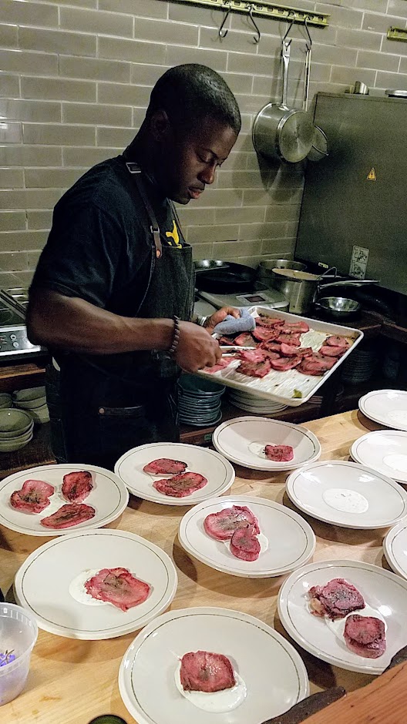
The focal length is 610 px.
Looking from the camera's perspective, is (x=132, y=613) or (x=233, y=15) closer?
(x=132, y=613)

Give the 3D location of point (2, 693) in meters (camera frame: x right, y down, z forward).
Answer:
(-0.31, 0.51, 0.94)

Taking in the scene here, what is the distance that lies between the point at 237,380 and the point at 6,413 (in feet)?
4.32

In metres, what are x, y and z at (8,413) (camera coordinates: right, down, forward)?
(-0.91, 0.24, 2.84)

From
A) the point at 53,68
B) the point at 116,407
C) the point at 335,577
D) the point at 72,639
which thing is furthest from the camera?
the point at 53,68

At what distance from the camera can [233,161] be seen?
3.66 meters

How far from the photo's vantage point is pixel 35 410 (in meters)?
2.96

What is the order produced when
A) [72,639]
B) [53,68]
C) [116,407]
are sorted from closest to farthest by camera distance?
[72,639]
[116,407]
[53,68]

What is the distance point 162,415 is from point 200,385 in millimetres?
741

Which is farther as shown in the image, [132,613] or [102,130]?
[102,130]

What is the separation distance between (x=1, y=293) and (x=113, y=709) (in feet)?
8.13

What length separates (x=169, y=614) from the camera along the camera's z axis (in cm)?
111

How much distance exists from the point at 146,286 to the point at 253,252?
2154 millimetres

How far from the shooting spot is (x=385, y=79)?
4.16 m

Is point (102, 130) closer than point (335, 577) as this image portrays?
No

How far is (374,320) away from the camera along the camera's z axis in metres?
3.51

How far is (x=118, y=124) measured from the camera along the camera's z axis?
319 cm

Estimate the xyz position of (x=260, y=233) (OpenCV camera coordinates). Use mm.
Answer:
(367, -832, 3965)

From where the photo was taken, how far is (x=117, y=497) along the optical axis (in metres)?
1.47

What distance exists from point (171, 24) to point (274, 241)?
146 cm

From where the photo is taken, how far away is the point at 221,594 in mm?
1237

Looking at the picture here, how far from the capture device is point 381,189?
3.54 metres

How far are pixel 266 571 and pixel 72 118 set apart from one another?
2.55 meters
